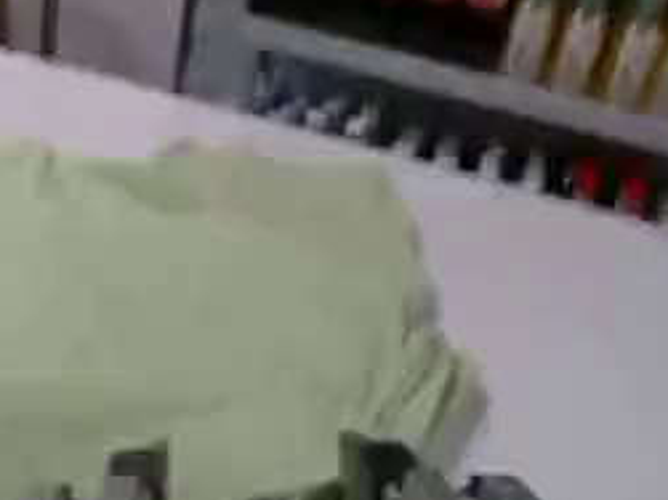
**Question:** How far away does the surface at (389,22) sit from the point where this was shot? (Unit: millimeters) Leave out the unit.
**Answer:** 1444

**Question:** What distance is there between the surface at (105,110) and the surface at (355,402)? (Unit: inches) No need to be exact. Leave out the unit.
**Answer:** 15

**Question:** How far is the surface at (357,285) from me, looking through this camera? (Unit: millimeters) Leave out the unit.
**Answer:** 476

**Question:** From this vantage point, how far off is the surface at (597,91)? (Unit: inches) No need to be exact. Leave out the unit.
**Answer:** 55

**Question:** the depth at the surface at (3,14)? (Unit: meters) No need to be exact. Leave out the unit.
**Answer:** 1.64

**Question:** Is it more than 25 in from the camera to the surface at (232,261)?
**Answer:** no

